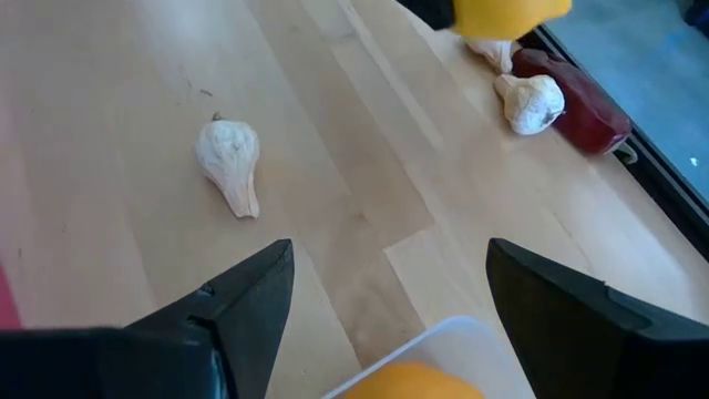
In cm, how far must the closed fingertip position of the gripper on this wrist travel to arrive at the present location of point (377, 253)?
13.9

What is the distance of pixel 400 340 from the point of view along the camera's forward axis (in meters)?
0.225

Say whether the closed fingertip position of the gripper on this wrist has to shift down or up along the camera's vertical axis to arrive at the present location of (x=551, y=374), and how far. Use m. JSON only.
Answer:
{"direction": "down", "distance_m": 0.019}

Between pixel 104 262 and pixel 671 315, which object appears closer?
pixel 671 315

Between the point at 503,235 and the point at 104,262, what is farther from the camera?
the point at 503,235

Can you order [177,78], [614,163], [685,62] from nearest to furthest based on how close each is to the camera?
[177,78]
[614,163]
[685,62]

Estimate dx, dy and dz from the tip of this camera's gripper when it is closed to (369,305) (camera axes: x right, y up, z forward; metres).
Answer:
(0.000, -0.049, 0.122)

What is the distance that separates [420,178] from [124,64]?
24.5 cm

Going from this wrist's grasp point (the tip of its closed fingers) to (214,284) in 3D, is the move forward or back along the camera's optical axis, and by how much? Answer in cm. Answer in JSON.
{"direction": "back", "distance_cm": 3.1}

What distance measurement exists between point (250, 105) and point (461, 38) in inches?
8.64

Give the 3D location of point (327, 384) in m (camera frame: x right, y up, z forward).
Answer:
(-0.015, -0.107, 0.208)

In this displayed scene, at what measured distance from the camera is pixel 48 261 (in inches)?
8.28

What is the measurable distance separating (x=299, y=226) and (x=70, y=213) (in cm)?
14.2

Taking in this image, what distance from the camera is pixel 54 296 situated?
0.203 meters

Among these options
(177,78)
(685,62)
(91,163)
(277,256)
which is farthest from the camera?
(685,62)

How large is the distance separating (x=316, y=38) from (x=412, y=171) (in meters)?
0.152

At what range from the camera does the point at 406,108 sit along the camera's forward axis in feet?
1.006

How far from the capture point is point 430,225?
0.863 ft

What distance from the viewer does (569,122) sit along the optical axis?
31.1 cm

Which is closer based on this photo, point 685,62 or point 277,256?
point 277,256

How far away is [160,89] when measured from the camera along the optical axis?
273mm

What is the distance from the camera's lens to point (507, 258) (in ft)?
0.306

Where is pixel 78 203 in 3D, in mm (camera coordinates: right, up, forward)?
(-174, -3, 227)

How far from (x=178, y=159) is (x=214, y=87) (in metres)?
0.068

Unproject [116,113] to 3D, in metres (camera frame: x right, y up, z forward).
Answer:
(-0.170, 0.061, 0.258)

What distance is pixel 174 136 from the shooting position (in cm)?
25.8

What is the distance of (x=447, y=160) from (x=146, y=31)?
267 mm
